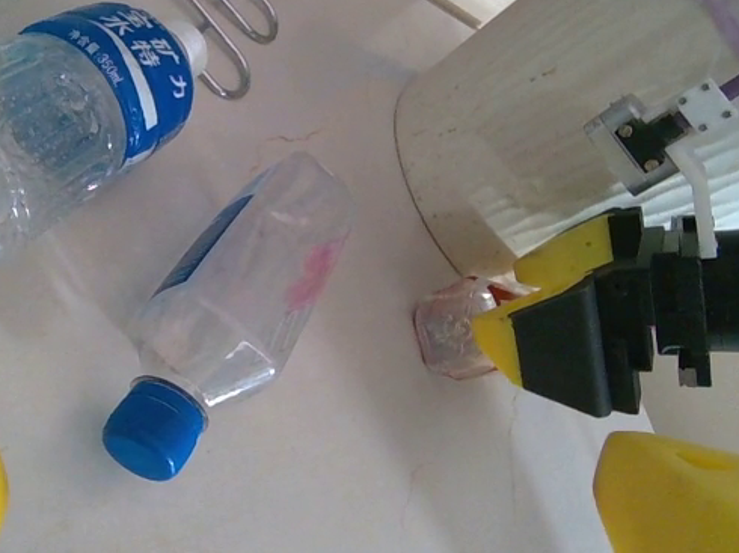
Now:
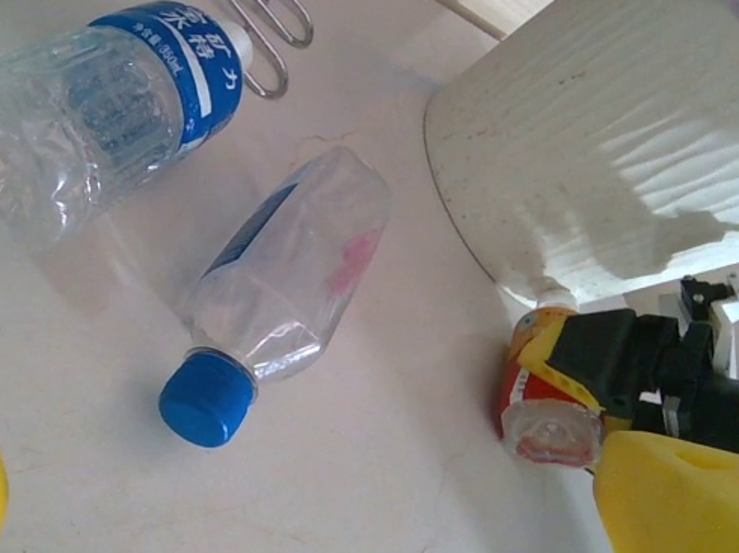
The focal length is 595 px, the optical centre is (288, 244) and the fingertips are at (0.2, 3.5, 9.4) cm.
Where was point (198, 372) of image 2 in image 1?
[143, 404]
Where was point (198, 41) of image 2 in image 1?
[142, 48]
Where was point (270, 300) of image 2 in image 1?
[220, 324]
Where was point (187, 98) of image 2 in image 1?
[130, 110]
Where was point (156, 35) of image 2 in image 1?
[94, 43]
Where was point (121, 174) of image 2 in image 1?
[56, 195]
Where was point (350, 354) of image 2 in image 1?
[314, 366]
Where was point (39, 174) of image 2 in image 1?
out of view
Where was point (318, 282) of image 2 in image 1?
[275, 299]
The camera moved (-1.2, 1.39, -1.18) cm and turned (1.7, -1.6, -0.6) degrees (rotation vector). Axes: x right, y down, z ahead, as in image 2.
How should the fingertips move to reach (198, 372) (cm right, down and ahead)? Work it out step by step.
In image 1: (143, 404)
Lens distortion: small
Without the rotation = (143, 404) rotated by (-1.7, 1.6, 0.6) degrees = (158, 421)
Parallax in y = 421 - 372 = 49 px
Pixels from centre = 421 - 244 = 177 px
Depth = (focal length * move down - pixels from centre * move ahead) / parallax = (595 * 1.39 - 177 * (-1.18)) / 49 = (827.05 - (-208.86)) / 49 = 1035.91 / 49 = 21.1 cm
Right of the camera = (x - centre x) * depth / focal length = (198 - 288) * 21.1 / 595 = -3.2 cm
Down from the camera = (y - centre y) * depth / focal length = (372 - 244) * 21.1 / 595 = 4.5 cm
From the fingertips = (right, down, depth) - fingertips = (-3.2, 4.5, 21.1) - (0.2, 3.5, 9.4) = (-3.4, 1.0, 11.7) cm
Between the fingers? no
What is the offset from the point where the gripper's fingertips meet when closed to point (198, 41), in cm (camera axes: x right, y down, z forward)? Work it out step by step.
In image 1: (142, 48)
Lens distortion: small
Without the rotation = (142, 48) rotated by (-1.7, 1.6, 0.6) degrees = (163, 67)
Parallax in x = 163 - 198 = -35 px
Pixels from centre = 163 - 288 = -125 px
Depth = (focal length * move right - pixels from centre * move ahead) / parallax = (595 * (-1.2) - (-125) * (-1.18)) / (-35) = (-714 - 147.5) / (-35) = -861.5 / (-35) = 24.6 cm
Right of the camera = (x - centre x) * depth / focal length = (198 - 288) * 24.6 / 595 = -3.7 cm
Down from the camera = (y - centre y) * depth / focal length = (41 - 244) * 24.6 / 595 = -8.4 cm
From the fingertips = (right, down, depth) - fingertips = (-3.7, -8.4, 24.6) - (0.2, 3.5, 9.4) = (-3.9, -11.9, 15.2) cm
Between the fingers? no
